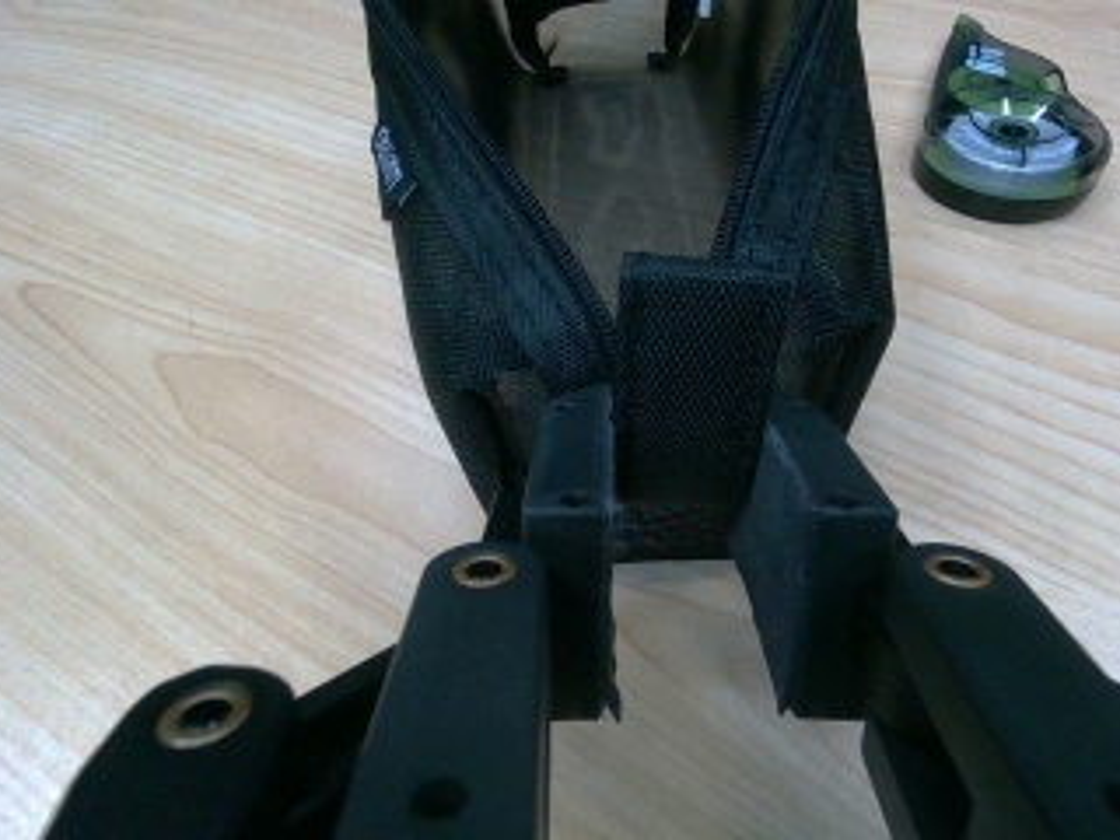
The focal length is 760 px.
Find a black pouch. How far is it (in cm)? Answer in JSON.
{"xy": [631, 201], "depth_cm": 22.0}
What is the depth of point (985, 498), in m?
0.15
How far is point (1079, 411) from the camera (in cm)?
16.7
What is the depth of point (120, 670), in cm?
14.2
